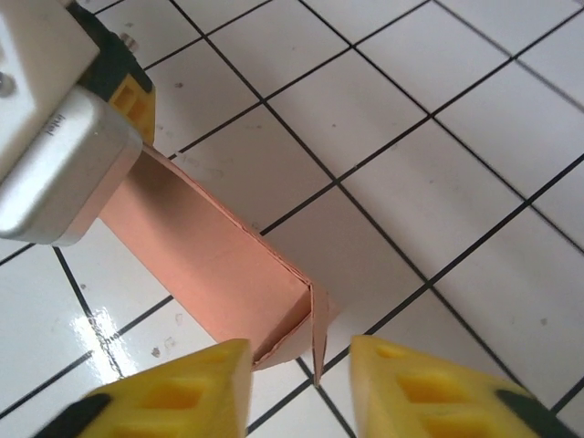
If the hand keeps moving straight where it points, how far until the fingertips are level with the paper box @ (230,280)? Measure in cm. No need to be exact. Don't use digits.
five centimetres
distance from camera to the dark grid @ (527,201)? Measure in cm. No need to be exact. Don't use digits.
twenty-six centimetres
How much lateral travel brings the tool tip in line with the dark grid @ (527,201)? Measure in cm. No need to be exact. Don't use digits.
right by seventeen centimetres
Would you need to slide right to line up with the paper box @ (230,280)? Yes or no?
no
